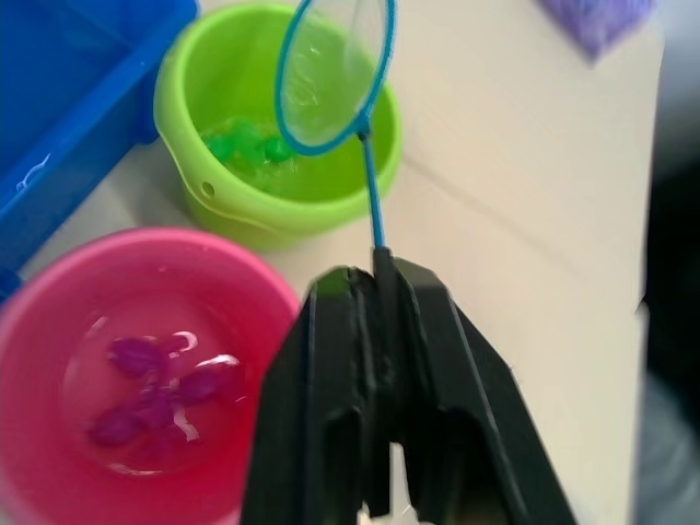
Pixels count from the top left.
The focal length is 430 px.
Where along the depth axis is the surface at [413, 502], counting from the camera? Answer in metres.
0.068m
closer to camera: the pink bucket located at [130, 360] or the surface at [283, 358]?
the surface at [283, 358]
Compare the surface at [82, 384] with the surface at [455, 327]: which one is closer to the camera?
the surface at [455, 327]
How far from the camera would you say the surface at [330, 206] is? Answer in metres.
0.194m
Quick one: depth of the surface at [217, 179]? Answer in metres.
0.178m
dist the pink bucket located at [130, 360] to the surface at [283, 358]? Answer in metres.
0.160m
